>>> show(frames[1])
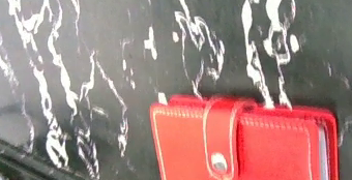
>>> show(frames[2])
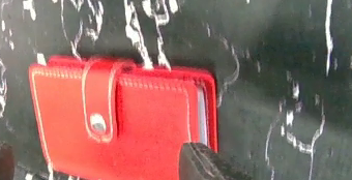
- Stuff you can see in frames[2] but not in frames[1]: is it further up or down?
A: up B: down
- B
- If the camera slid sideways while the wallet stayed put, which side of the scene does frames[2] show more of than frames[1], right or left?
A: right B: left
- A
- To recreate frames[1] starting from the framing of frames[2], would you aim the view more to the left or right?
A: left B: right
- A
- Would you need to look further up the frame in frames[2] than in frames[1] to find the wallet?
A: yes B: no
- A
